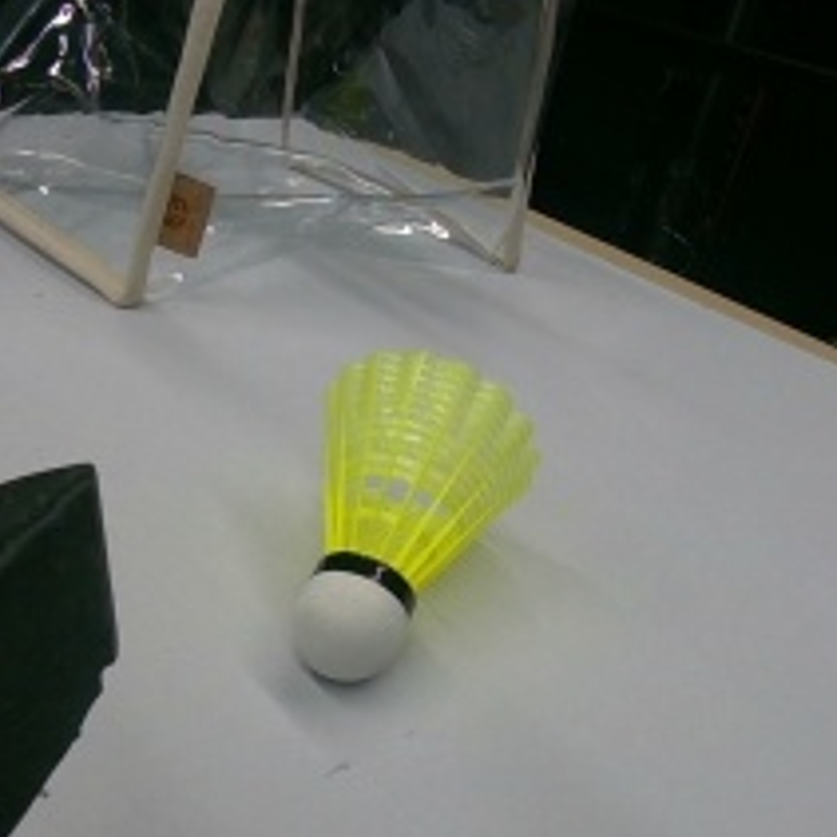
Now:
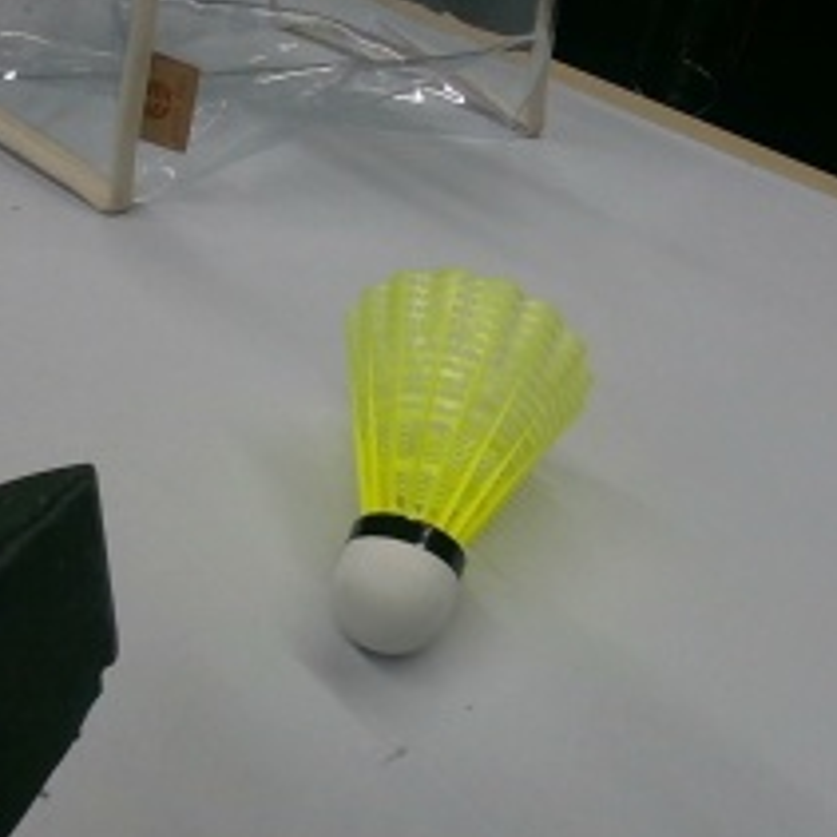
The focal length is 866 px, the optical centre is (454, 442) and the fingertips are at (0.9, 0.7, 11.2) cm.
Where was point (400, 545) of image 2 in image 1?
[358, 580]
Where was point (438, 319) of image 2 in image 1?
[404, 392]
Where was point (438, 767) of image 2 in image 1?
[377, 781]
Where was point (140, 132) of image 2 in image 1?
[158, 238]
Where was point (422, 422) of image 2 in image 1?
[384, 477]
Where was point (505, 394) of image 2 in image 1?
[459, 459]
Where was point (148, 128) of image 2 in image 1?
[165, 236]
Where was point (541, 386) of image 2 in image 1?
[491, 455]
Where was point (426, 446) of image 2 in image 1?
[386, 498]
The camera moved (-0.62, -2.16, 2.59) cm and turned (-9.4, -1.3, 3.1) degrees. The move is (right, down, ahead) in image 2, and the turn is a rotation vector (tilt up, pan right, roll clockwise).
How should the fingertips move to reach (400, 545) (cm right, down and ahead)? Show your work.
Match in image 1: (358, 580)
Lens distortion: small
Corrected for the turn = (358, 580) rotated by (9.4, 1.3, -3.1) degrees = (383, 441)
Disparity in y = 441 − 545 = -104 px
Pixels from centre = 441 − 442 = -1 px
Depth = (focal length × move down − pixels from centre × move ahead) / disparity = (866 × (-2.16) − (-1) × 2.59) / (-104) = (-1870.56 − (-2.59)) / (-104) = -1867.97 / (-104) = 18.0 cm
Right of the camera = (x − centre x) × depth / focal length = (400 − 454) × 18.0 / 866 = -1.1 cm
Down from the camera = (y − centre y) × depth / focal length = (545 − 442) × 18.0 / 866 = 2.1 cm
From the fingertips = (right, down, depth) − fingertips = (-1.1, 2.1, 18.0) − (0.9, 0.7, 11.2) = (-2.0, 1.4, 6.8) cm
Between the fingers? no
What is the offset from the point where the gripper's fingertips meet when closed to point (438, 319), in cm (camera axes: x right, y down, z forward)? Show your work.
Match in image 1: (404, 392)
Lens distortion: small
Corrected for the turn = (404, 392) rotated by (9.4, 1.3, -3.1) degrees = (416, 249)
Disparity in y = 249 − 319 = -70 px
Pixels from centre = 249 − 442 = -193 px
Depth = (focal length × move down − pixels from centre × move ahead) / disparity = (866 × (-2.16) − (-193) × 2.59) / (-70) = (-1870.56 − (-499.87)) / (-70) = -1370.69 / (-70) = 19.6 cm
Right of the camera = (x − centre x) × depth / focal length = (438 − 454) × 19.6 / 866 = -0.4 cm
Down from the camera = (y − centre y) × depth / focal length = (319 − 442) × 19.6 / 866 = -2.8 cm
From the fingertips = (right, down, depth) − fingertips = (-0.4, -2.8, 19.6) − (0.9, 0.7, 11.2) = (-1.3, -3.5, 8.4) cm
Between the fingers? no
